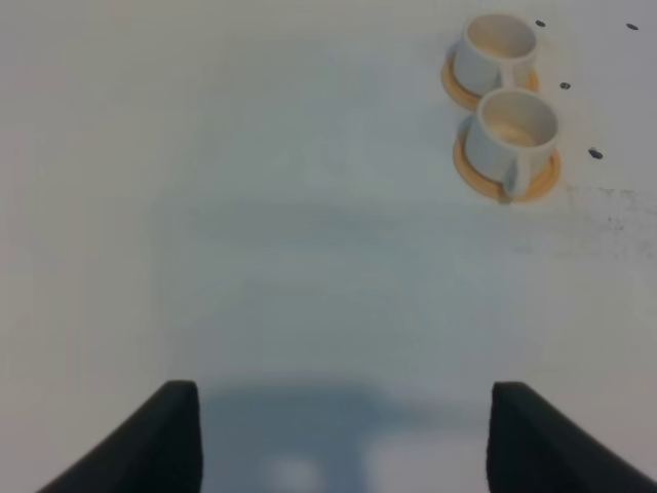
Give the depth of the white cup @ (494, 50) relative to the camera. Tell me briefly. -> Depth: 47.4 cm.
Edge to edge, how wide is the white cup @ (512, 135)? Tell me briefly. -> Probably around 5.5 cm.
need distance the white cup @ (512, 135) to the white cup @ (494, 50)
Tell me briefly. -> Around 8.4 cm, point to point.
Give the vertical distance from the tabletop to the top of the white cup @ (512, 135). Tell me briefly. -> It reaches 4.2 cm.
